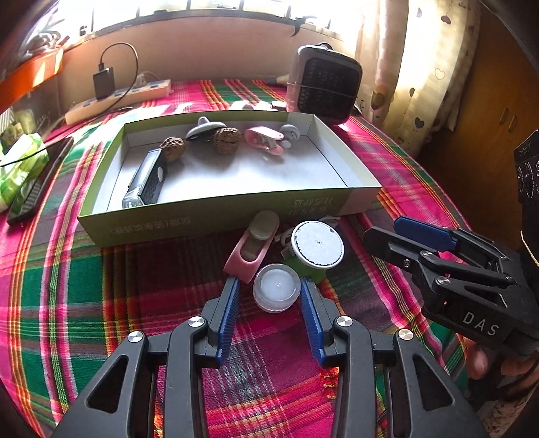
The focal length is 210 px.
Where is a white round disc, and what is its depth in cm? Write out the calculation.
Location: (318, 244)
Edge pixels: (292, 232), (342, 258)
Apparent size = √((342 − 292)² + (258 − 232)²) = 56 px
Real size ≈ 3.4 cm
Depth = focal length × real size / apparent size = 210 × 3.4 / 56 = 12.8 cm
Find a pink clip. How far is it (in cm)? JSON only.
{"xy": [264, 140], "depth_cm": 20.9}
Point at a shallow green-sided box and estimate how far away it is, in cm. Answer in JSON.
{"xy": [216, 216], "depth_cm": 13.2}
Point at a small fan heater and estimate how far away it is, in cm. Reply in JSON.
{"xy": [325, 88], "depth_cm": 25.8}
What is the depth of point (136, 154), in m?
0.188
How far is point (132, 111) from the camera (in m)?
0.266
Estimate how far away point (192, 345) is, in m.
0.064
